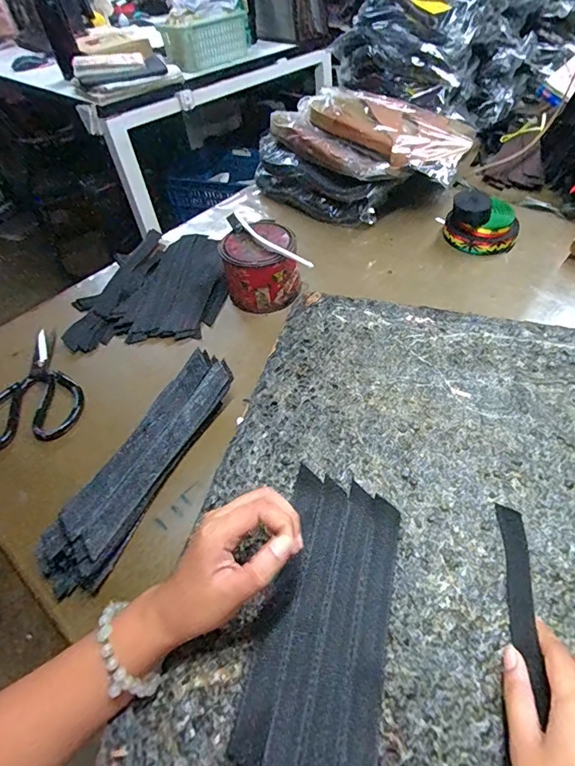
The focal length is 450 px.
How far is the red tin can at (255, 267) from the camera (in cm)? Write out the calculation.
Endpoints: (262, 219), (262, 314)
True size ≈ 13.6 cm
Apparent size = 314 - 219 = 95 px
Distance from the camera = focal length × true size / apparent size = 450 × 13.6 / 95 = 64.4 cm
